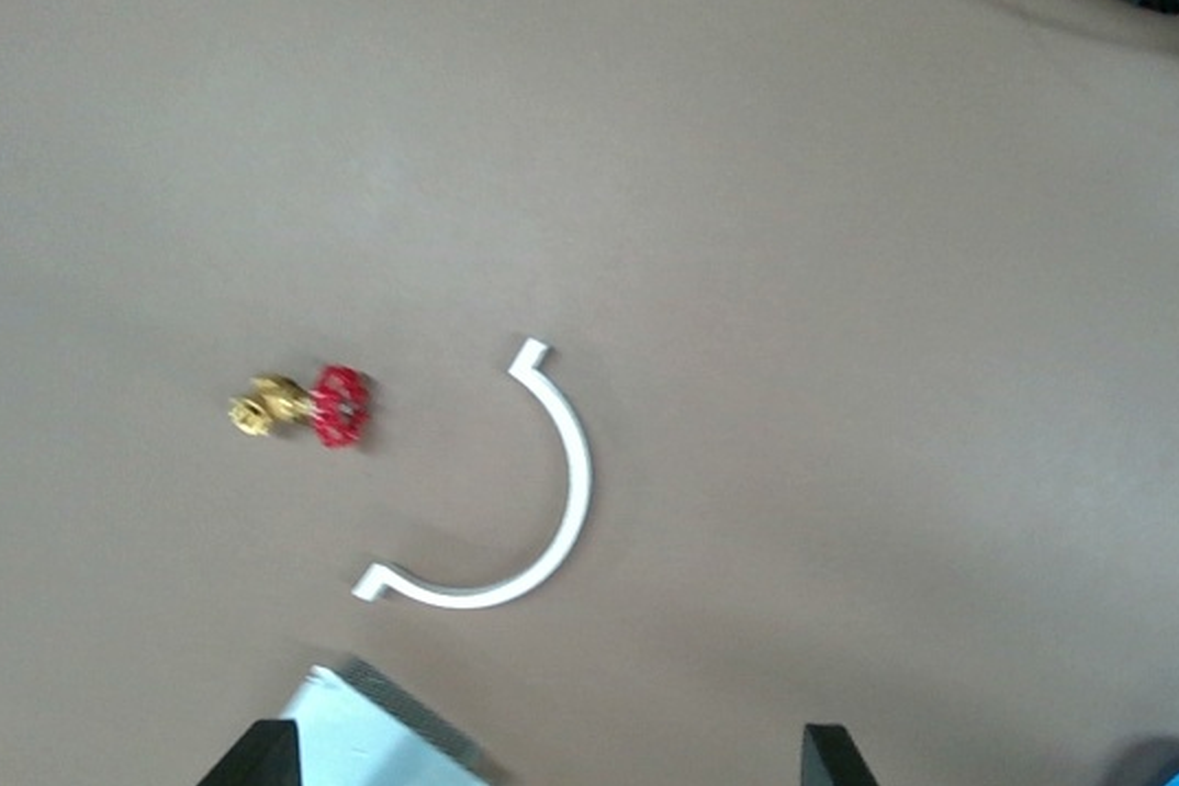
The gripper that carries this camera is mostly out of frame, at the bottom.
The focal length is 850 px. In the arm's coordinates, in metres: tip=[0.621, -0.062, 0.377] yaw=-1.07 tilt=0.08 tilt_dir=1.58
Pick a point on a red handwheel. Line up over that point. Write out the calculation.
Red handwheel: pixel (341, 394)
Where the gripper would land: (630, 515)
Offset right in the picture ≈ -0.172 m
Offset up in the picture ≈ 0.079 m
Picture right, in the arm's axes = (cos(yaw), sin(yaw)) = (cos(-1.07), sin(-1.07)) = (0.480, -0.877)
Picture up, in the arm's axes = (-sin(yaw), cos(yaw)) = (0.877, 0.480)
Move = offset right × picture right + offset up × picture up = -0.172 × (0.480, -0.877) + 0.079 × (0.877, 0.480) = (-0.013, 0.189) m
Goal = tip + move = (0.621, -0.062) + (-0.013, 0.189) = (0.608, 0.127) m
Distance to move = √((-0.013)² + 0.189²) = 0.189 m
Lined up already (within 0.02 m)? 0.189 ≥ 0.02, so no
